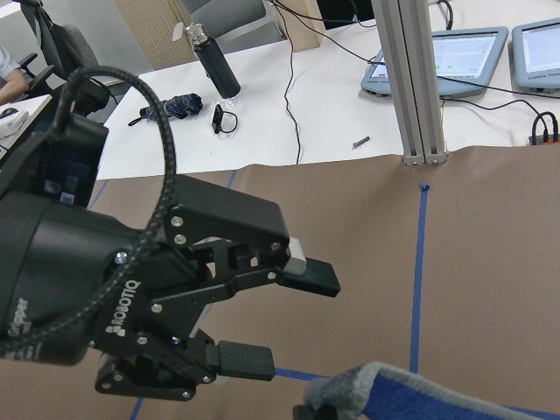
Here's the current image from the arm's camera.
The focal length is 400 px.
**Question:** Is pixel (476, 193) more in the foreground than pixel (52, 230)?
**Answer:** nope

